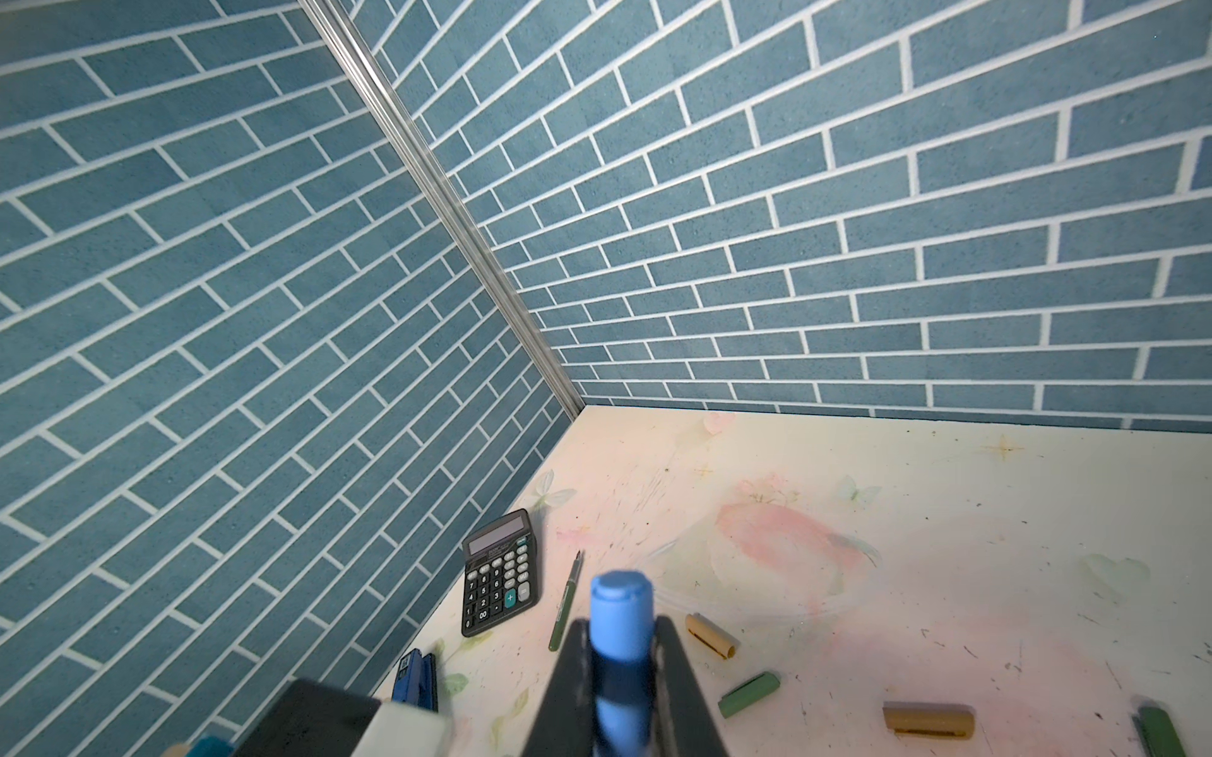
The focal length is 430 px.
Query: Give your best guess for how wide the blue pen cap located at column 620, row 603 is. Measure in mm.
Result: 12 millimetres.
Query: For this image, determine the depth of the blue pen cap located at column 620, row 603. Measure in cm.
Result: 8.0 centimetres.
